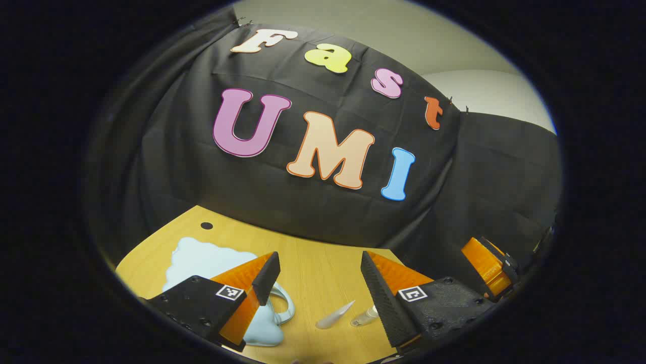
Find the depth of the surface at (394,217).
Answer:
approx. 30.5 inches
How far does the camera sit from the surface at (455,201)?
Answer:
approx. 25.6 inches
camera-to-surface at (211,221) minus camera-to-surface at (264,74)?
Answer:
approx. 4.0 inches
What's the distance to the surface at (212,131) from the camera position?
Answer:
approx. 20.4 inches
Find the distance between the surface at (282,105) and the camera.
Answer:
approx. 21.0 inches
